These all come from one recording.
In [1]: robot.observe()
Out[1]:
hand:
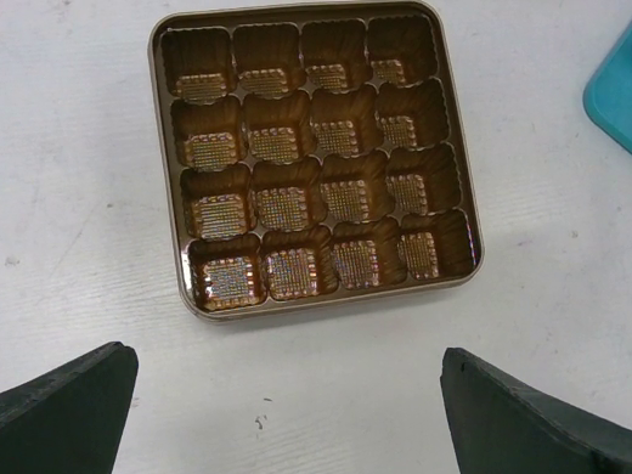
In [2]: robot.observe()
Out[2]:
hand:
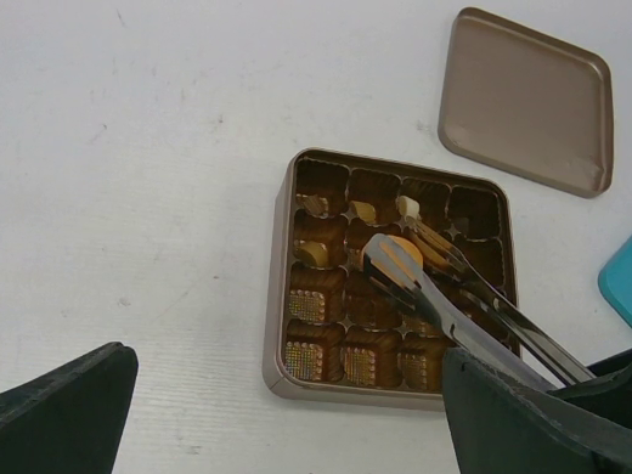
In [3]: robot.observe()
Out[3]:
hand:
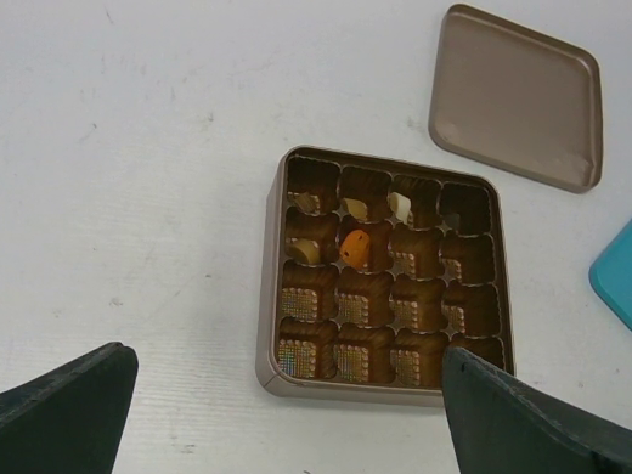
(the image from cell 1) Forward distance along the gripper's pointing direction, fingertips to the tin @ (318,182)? about 19.7 cm
